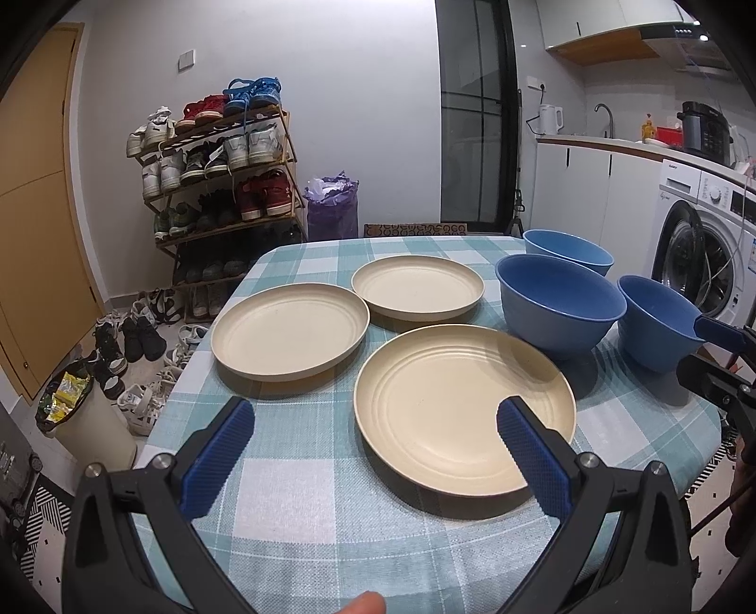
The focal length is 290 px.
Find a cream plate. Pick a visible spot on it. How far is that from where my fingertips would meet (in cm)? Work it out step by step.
Where the fingertips would meet: pixel (375, 389), depth: about 13.1 cm
Cream plate: pixel (416, 288), depth: about 45.6 cm
Ahead = object depth - fingertip depth = 45.6 - 13.1 = 32.5 cm
Right of the fingertips: about 6.3 cm
Down from the fingertips: about -7.4 cm
Distance = sqrt(ahead^2 + right^2 + down^2) = sqrt(32.5^2 + 6.3^2 + (-7.4)^2) = 33.9 cm
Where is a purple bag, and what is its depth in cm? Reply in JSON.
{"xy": [331, 197], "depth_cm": 90.5}
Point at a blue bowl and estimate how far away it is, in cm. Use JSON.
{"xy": [560, 301], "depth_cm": 34.2}
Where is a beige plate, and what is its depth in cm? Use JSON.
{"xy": [429, 393], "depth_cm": 26.0}
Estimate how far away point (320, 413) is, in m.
0.250
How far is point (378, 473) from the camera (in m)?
0.197
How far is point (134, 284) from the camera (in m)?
1.354
